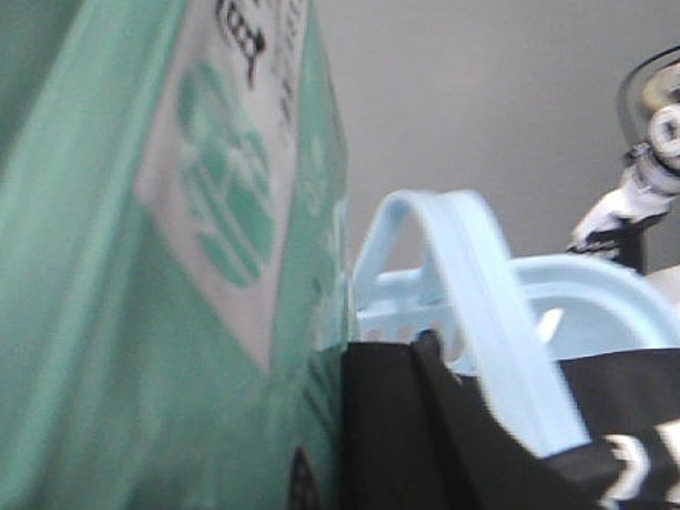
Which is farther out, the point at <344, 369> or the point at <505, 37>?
I'd go with the point at <505, 37>.
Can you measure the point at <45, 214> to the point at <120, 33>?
Straight line: 1.0 in.
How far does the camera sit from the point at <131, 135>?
Roughly 2.9 in.
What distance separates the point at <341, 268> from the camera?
It's about 5.4 in away.
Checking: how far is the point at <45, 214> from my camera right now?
2.7 in or so.
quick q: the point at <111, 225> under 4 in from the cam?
yes
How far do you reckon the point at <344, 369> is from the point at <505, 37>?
Just about 66.9 in.
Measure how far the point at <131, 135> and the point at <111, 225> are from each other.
I get 0.4 in.
